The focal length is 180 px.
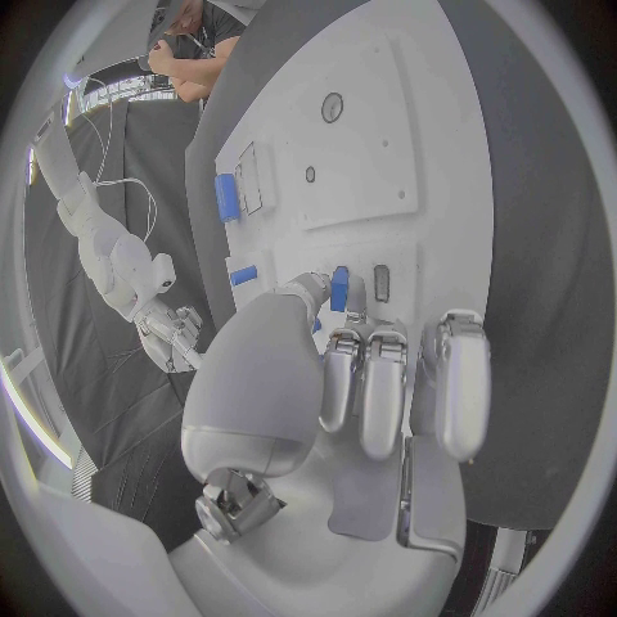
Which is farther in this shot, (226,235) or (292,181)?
(226,235)

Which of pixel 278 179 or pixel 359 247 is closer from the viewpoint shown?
pixel 359 247

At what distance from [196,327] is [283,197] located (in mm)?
253

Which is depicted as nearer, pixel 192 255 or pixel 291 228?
pixel 291 228

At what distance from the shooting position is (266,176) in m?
0.181

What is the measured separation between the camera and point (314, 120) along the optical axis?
0.122 metres

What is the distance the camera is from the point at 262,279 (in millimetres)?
239

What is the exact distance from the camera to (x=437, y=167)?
82 millimetres

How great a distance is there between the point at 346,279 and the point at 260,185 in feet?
0.452

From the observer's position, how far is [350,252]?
0.140m

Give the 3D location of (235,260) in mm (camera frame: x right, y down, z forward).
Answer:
(-133, -70, 288)

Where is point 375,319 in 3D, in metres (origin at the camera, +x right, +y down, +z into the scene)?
(0.056, 0.006, 0.145)

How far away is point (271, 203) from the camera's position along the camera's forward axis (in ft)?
0.625

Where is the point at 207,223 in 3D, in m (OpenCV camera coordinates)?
(-0.289, -0.194, 0.415)

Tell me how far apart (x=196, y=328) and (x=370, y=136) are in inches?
13.66

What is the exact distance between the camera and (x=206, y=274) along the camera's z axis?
53.6 cm

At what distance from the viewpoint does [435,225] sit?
3.75 inches

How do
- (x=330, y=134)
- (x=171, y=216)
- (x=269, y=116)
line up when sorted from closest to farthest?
(x=330, y=134)
(x=269, y=116)
(x=171, y=216)

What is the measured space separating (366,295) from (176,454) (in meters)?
1.465

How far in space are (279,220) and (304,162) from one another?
0.070 m

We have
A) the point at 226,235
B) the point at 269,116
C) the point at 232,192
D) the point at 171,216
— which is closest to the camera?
the point at 269,116

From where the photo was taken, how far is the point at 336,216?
0.139 m

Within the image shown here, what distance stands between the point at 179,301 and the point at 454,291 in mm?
1310
